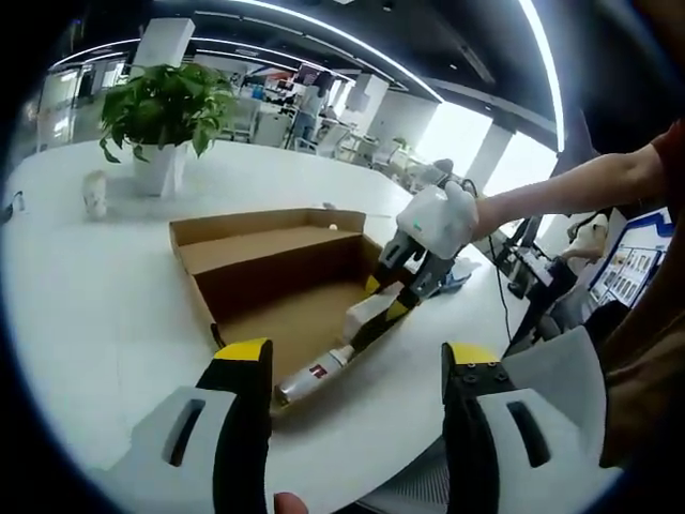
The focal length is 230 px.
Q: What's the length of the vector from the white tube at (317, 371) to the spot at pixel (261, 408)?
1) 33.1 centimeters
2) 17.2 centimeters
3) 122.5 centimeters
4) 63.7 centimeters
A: 2
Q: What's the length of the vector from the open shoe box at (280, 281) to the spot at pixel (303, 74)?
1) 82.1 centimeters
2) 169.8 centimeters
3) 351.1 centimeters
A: 3
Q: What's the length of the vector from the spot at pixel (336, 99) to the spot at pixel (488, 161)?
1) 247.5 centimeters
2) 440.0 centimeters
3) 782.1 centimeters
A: 2
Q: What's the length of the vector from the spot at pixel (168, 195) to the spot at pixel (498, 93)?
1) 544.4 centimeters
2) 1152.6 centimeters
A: 1
